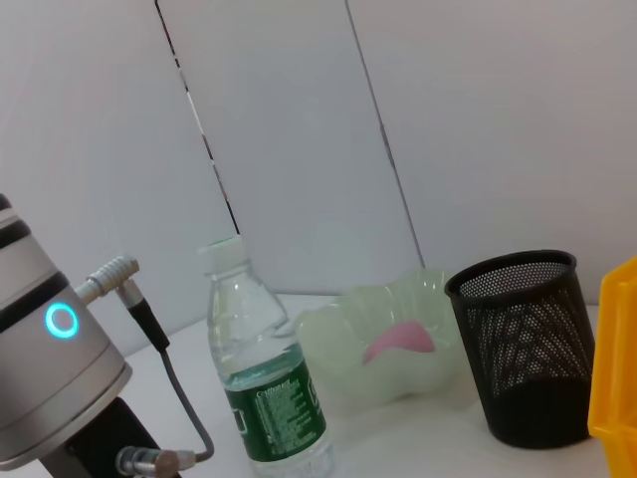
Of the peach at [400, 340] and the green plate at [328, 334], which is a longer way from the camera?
Probably the green plate.
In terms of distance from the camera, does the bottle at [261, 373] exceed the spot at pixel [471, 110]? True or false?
False.
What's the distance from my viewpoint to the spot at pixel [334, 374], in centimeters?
The spot at pixel [334, 374] sits about 47.2cm away.
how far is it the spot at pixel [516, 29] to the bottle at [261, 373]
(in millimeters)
Around 361mm.
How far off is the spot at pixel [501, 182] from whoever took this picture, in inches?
23.1in or so.
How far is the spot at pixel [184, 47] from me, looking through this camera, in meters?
Approximately 0.934m.
